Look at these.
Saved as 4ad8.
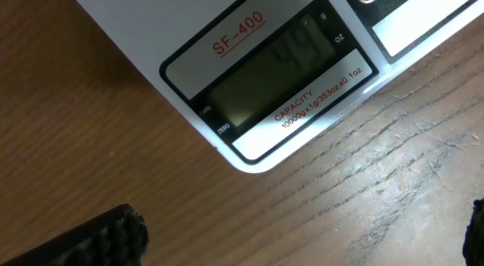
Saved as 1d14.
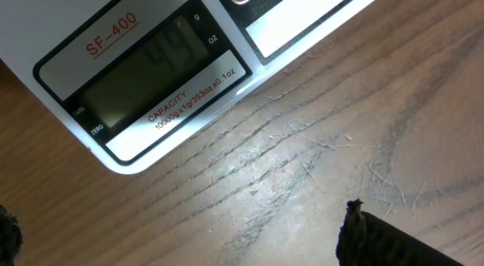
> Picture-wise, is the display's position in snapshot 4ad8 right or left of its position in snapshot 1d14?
right
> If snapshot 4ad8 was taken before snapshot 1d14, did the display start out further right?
yes
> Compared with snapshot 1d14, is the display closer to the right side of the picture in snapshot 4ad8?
yes
